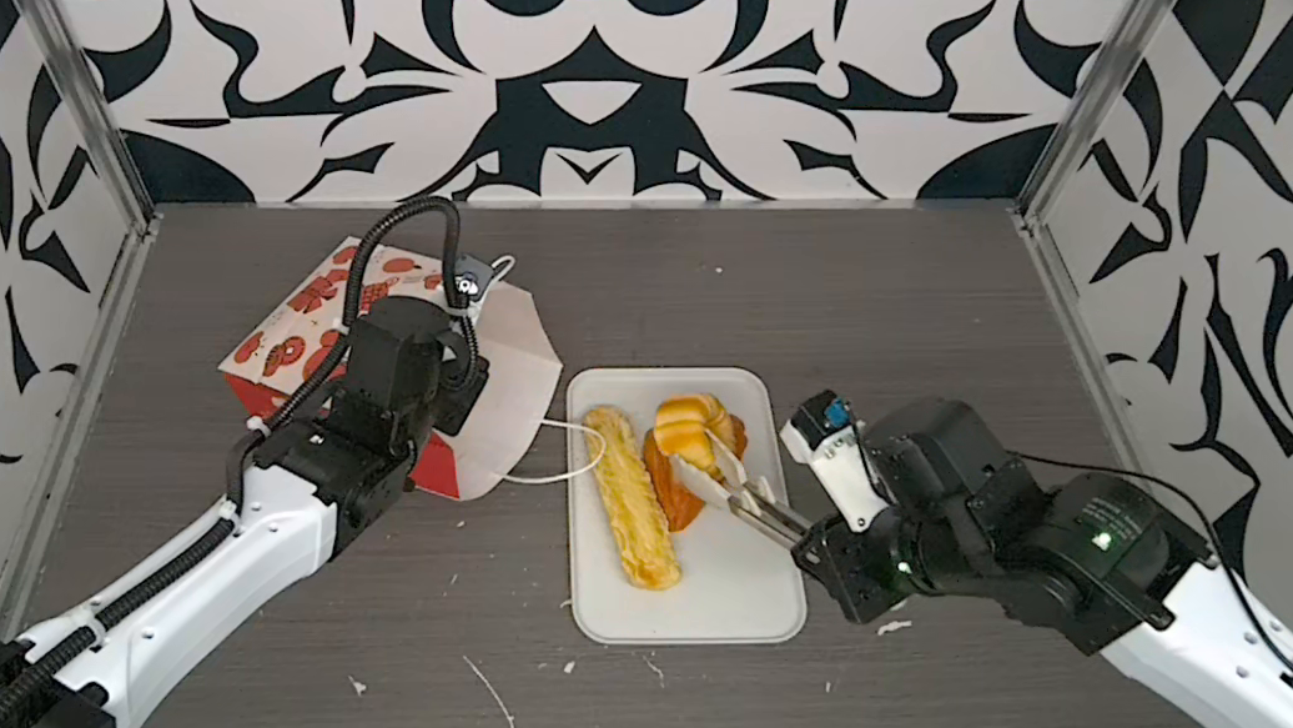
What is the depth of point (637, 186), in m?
1.262
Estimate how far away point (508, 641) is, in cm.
88.1
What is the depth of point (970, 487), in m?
0.529
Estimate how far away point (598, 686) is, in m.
0.854
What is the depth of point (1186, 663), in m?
0.453
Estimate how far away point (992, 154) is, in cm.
121.0
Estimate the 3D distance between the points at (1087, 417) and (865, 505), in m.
0.551
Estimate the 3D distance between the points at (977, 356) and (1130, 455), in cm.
18.7
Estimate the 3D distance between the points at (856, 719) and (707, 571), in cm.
17.9
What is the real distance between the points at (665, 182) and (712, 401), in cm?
43.6
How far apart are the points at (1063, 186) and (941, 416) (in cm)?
83.9
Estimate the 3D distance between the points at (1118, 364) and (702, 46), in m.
0.615
